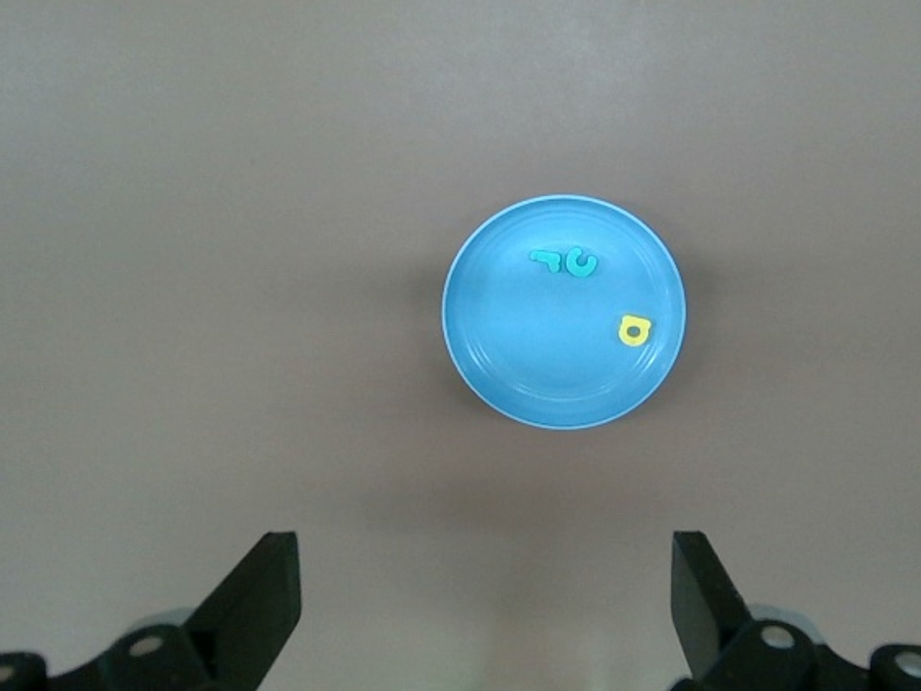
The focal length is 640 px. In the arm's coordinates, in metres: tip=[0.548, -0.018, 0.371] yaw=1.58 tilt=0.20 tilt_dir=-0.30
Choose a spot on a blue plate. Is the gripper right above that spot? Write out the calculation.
Blue plate: pixel (564, 299)
Going straight down, the gripper lands at: (542, 257)
Error right in the picture ≈ 0.018 m
Error up in the picture ≈ -0.037 m
Picture right, in the arm's axes = (cos(yaw), sin(yaw)) = (cos(1.58), sin(1.58)) = (-0.009, 1.000)
Picture up, in the arm's axes = (-sin(yaw), cos(yaw)) = (-1.000, -0.009)
Move = error right × picture right + error up × picture up = 0.018 × (-0.009, 1.000) + (-0.037) × (-1.000, -0.009) = (0.037, 0.018) m
Target = tip + move = (0.548, -0.018) + (0.037, 0.018) = (0.585, 0.000) m
Distance to move = √(0.037² + 0.018²) = 0.041 m
Lined up (within 0.02 m)? 0.041 ≥ 0.02, so no
